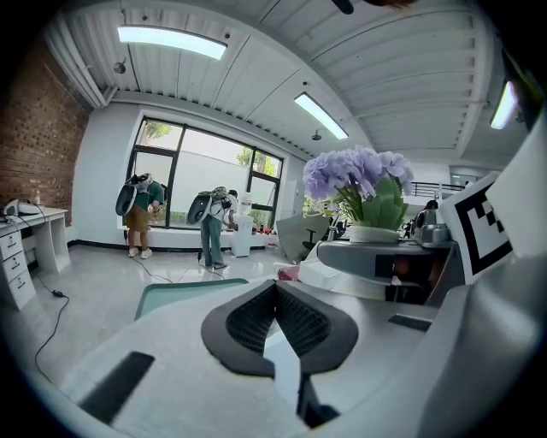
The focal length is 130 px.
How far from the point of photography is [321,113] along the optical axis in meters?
1.442

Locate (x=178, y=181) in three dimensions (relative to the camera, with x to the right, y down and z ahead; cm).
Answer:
(-188.2, -70.3, 215.2)

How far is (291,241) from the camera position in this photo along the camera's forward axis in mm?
2592

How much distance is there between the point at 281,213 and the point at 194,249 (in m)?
2.224

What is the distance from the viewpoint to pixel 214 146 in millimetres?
2478

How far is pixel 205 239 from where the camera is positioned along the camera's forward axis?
5.753 feet

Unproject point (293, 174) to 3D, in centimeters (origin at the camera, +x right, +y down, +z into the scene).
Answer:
(54.4, -118.8, 347.4)

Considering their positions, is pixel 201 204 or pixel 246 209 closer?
pixel 201 204

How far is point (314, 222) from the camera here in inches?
119.58

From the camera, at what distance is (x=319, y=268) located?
42.5 cm

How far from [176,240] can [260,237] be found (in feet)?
5.836

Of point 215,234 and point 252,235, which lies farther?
point 252,235

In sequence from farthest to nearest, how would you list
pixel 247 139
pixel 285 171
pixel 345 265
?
pixel 285 171, pixel 247 139, pixel 345 265

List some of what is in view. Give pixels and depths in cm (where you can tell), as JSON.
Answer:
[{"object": "tray", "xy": [179, 293], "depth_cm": 30.0}, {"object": "flower", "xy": [362, 182]}]

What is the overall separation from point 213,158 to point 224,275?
2337 millimetres

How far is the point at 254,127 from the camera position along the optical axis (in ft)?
8.220

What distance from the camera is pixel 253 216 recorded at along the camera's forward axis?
3.372 m

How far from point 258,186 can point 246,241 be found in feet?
4.936
